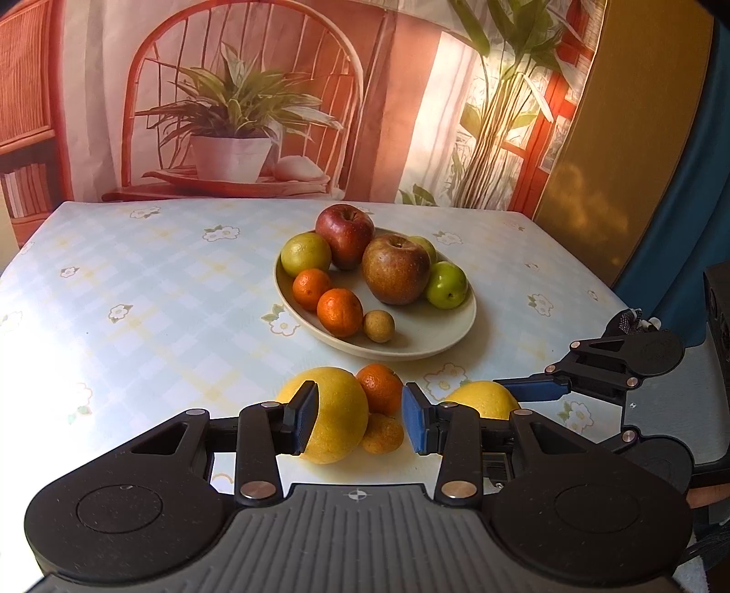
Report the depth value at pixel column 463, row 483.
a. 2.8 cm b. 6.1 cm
b. 6.1 cm

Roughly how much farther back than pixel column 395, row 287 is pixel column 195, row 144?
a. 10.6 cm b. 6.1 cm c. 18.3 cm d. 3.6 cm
c. 18.3 cm

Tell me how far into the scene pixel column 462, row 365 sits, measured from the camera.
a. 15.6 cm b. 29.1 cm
b. 29.1 cm

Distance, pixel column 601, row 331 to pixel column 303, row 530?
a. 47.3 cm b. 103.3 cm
a. 47.3 cm

